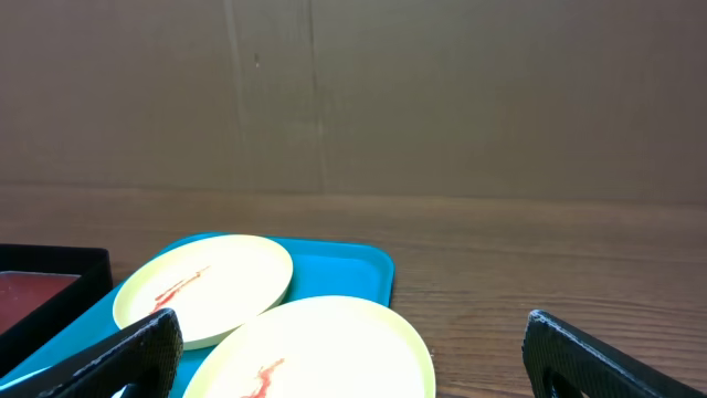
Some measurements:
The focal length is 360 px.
Guess how far the surface at x=582, y=46 is from the lens.
Looks like 19.2in.
So is the surface at x=521, y=226 further from the camera than 40in, would you say? Write 1 for yes and 0 for no.
0
I want to know how far the surface at x=630, y=268 is from the surface at x=619, y=354.
Straight line: 16.9in.
Ranking the surface at x=267, y=274 and the surface at x=572, y=230 by distance from the camera, which comes out farther?
Probably the surface at x=572, y=230.
The surface at x=126, y=232 or the surface at x=619, y=354: which one is nearer the camera?
The surface at x=619, y=354.
What's the distance to the surface at x=630, y=268 from the camera position?
Roughly 15.8in from the viewpoint.
For the log: distance between the surface at x=521, y=226 and the surface at x=572, y=230?
Looks like 2.5in.
